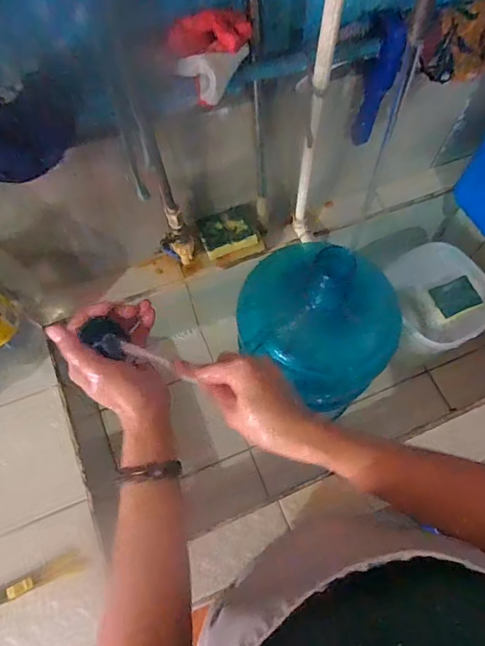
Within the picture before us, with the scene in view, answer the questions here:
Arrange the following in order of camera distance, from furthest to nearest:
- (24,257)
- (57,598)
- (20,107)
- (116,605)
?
1. (24,257)
2. (57,598)
3. (20,107)
4. (116,605)

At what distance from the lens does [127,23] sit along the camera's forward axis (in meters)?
0.48

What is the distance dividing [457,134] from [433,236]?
10.31 inches

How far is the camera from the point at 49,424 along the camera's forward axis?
712 millimetres

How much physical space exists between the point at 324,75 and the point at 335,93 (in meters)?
0.15

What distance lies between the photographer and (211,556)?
0.64 m

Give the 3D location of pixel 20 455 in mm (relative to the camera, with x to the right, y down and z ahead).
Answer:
(-356, 215, 700)

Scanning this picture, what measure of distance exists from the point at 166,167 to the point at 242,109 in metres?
0.14

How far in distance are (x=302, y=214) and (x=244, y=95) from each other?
0.25 metres

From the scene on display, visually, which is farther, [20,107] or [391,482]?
[20,107]

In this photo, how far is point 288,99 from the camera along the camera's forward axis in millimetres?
627

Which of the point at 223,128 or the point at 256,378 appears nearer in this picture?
the point at 256,378

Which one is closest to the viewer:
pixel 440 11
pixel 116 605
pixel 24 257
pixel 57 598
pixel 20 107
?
pixel 116 605

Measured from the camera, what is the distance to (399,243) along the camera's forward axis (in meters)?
1.09

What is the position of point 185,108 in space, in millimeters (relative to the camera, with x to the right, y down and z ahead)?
(-73, -281, 576)

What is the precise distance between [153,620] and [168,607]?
1.5 centimetres

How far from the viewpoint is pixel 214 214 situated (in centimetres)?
77.2

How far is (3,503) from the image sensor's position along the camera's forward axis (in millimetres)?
674

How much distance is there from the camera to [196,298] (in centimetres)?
88.4

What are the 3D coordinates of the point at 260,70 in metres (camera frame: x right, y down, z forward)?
(0.025, -0.332, 0.574)

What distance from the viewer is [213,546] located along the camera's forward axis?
2.104 ft

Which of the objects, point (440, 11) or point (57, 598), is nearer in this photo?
point (440, 11)

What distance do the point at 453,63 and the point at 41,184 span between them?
1.968 ft
